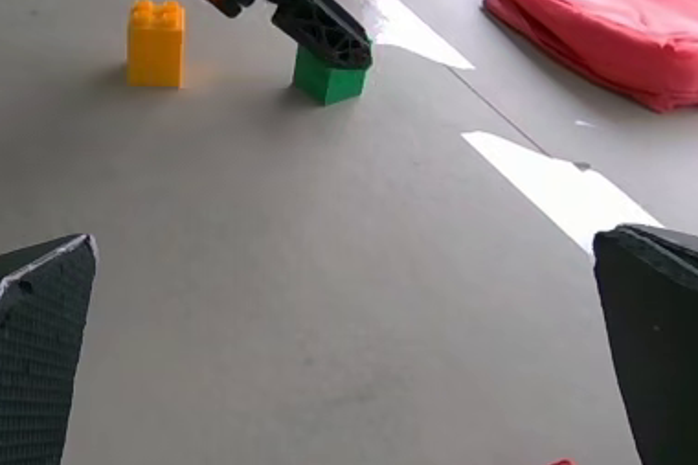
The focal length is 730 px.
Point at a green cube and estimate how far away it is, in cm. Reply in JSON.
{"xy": [326, 83], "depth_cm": 41.6}
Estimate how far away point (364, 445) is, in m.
0.249
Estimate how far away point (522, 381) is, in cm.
27.9
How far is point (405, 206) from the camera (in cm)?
35.7
